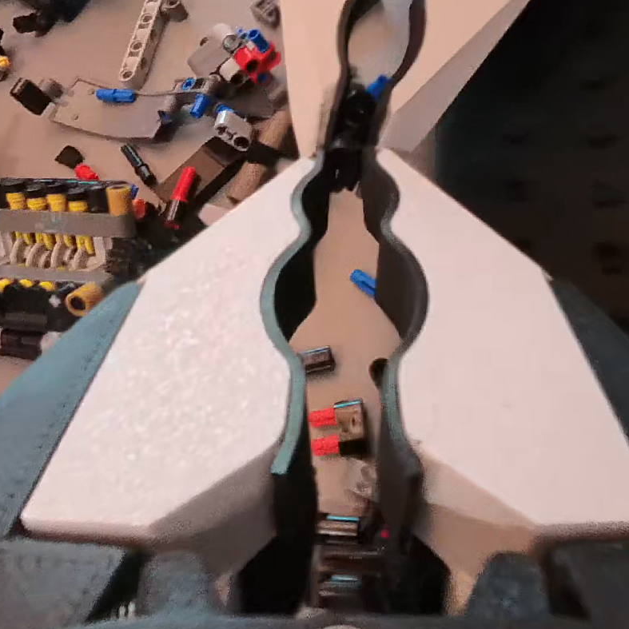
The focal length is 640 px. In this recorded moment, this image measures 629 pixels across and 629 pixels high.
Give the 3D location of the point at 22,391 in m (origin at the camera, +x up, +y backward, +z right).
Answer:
(-0.008, -0.081, -0.034)

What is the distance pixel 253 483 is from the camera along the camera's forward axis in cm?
7.2

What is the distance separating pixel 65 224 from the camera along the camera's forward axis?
21.3 cm

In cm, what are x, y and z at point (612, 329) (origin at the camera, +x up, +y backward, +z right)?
(-0.1, -8.5, 4.0)

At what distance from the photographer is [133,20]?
287mm

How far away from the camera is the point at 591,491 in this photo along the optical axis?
0.223 feet

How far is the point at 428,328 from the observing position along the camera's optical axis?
8.6cm

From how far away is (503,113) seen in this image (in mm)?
195

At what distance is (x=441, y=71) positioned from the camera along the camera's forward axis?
139 millimetres

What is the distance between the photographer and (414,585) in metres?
0.166

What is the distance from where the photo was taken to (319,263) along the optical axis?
0.714 feet
